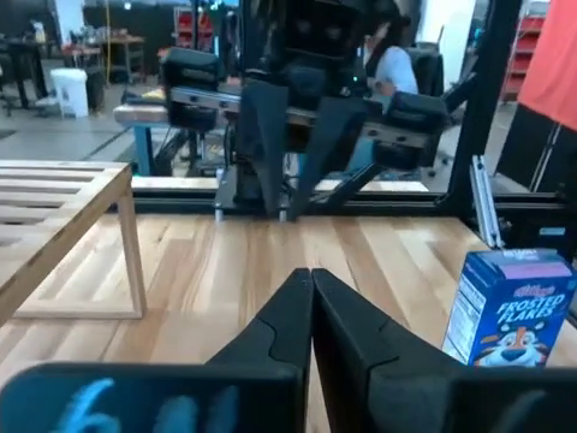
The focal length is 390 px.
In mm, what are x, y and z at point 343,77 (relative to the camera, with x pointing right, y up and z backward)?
(35, 90, -255)

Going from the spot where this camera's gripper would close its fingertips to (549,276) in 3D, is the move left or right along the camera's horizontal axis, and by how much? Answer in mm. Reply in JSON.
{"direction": "right", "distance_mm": 190}

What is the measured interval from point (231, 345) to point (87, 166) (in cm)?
33.8

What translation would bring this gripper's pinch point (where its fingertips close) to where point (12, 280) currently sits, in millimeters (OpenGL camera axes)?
(-144, -12, -78)

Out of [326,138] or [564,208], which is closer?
[326,138]

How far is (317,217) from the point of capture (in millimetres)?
674

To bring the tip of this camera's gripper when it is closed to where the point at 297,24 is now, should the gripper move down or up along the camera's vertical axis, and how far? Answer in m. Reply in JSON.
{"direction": "up", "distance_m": 0.135}

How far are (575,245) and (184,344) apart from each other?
0.712 metres

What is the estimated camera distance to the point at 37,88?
512.2 centimetres

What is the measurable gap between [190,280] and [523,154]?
3757 mm

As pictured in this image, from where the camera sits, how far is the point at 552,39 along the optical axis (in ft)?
11.215

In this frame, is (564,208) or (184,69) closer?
(184,69)

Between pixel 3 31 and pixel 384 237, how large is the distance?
20.344 ft

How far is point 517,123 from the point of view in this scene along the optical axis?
360.2 cm

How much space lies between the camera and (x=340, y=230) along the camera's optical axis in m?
0.632

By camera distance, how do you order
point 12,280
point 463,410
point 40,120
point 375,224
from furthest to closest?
point 40,120 → point 375,224 → point 12,280 → point 463,410

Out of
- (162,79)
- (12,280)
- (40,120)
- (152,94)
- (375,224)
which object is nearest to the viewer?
(12,280)

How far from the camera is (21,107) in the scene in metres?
5.232

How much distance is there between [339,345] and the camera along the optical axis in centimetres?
7.5

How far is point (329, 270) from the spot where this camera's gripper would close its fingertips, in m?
0.418

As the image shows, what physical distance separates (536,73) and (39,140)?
501.8 centimetres

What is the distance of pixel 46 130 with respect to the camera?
4547 mm

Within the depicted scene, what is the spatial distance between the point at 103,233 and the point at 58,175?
0.930 feet

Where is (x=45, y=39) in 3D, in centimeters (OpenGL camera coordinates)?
(-320.6, 233.4, -502.0)

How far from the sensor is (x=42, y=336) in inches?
15.06

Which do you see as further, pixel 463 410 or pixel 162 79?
pixel 162 79

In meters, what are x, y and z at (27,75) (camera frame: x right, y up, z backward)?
(-3.492, 1.885, -5.081)
